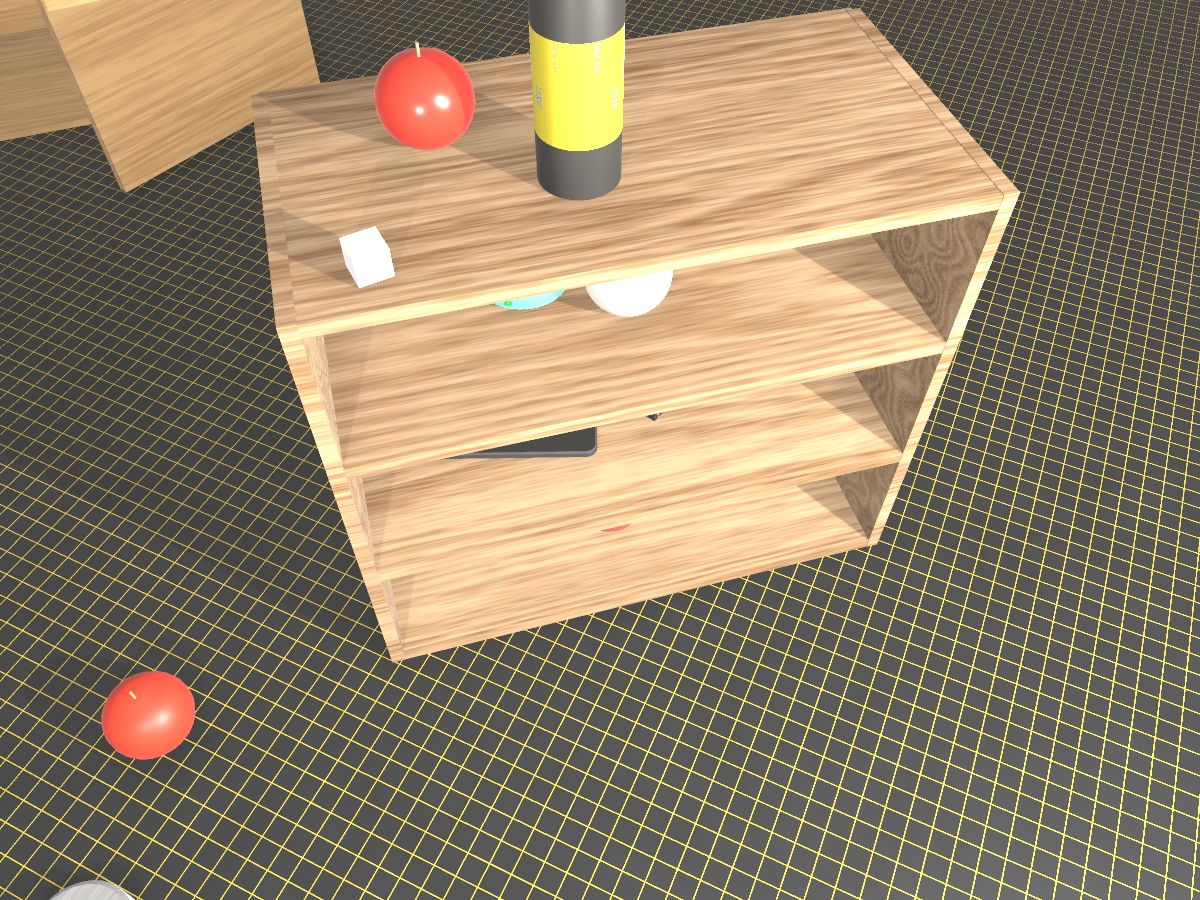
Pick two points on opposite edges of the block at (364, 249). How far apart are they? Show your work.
True span ≈ 3.3 cm
Edges: (359, 231), (375, 281)
Span in the image = √((375 − 359)² + (281 − 231)²) = 52 px
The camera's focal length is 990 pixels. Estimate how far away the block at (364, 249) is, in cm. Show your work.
Depth = focal length × true span ÷ span in the image = 990 × 3.3 ÷ 52 = 62.8 cm
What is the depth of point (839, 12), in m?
0.850
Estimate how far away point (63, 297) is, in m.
1.277
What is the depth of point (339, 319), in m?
0.616
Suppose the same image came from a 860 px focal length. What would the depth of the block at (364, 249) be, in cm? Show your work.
Depth = focal length × true span ÷ span in the image = 860 × 3.3 ÷ 52 = 54.6 cm
